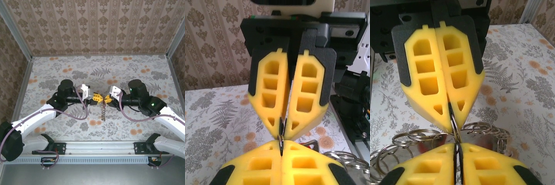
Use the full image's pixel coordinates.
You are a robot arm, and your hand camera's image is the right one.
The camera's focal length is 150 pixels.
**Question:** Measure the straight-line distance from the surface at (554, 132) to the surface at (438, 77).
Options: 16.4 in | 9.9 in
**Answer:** 16.4 in

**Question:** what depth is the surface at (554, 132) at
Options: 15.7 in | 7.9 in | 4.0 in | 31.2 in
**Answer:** 15.7 in

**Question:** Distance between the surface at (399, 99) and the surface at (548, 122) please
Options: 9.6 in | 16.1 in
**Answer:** 16.1 in

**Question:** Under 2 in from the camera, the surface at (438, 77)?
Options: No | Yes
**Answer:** No

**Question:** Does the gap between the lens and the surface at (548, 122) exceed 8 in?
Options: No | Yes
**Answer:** Yes

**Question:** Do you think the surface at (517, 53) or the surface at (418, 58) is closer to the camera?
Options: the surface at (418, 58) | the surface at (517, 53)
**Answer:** the surface at (418, 58)

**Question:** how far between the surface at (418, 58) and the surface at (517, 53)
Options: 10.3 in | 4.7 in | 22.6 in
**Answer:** 22.6 in

